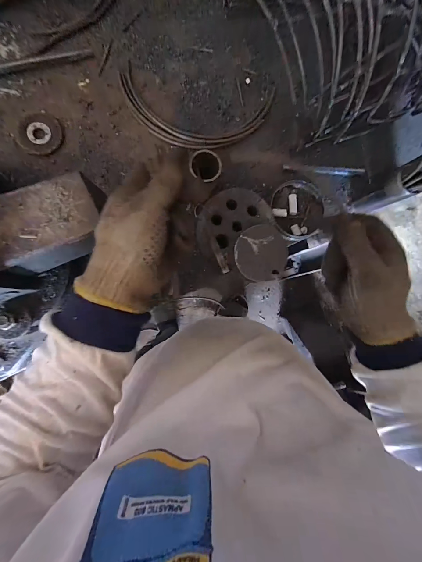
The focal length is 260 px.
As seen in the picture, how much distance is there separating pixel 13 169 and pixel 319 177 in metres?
0.461

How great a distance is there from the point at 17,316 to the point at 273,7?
1.561 feet

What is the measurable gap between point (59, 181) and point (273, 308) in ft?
3.964

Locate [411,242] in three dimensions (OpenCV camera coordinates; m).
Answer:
(0.575, -0.110, 0.742)

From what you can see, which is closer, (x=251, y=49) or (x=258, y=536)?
(x=258, y=536)

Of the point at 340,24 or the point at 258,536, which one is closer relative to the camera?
the point at 258,536

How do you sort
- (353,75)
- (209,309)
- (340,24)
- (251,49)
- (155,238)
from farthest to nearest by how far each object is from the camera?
1. (209,309)
2. (251,49)
3. (353,75)
4. (340,24)
5. (155,238)

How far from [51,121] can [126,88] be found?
121 millimetres

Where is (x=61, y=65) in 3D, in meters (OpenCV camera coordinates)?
(-0.218, -0.315, 0.377)

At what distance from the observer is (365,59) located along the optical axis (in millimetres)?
322

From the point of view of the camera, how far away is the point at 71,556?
12.5cm

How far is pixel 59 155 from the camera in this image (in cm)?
37.7

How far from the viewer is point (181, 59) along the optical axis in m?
0.403

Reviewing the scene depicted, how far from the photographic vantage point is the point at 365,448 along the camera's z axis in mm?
195

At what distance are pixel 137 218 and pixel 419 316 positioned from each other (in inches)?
38.11

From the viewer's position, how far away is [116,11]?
39.0cm

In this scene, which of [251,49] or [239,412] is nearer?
[239,412]

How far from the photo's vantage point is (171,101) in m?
0.400

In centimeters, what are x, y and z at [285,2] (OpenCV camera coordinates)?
(8.9, -33.2, 30.8)

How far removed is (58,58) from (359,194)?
0.505m

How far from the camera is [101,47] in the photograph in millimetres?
386

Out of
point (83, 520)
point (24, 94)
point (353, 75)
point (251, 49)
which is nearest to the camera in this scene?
point (83, 520)

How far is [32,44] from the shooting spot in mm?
372
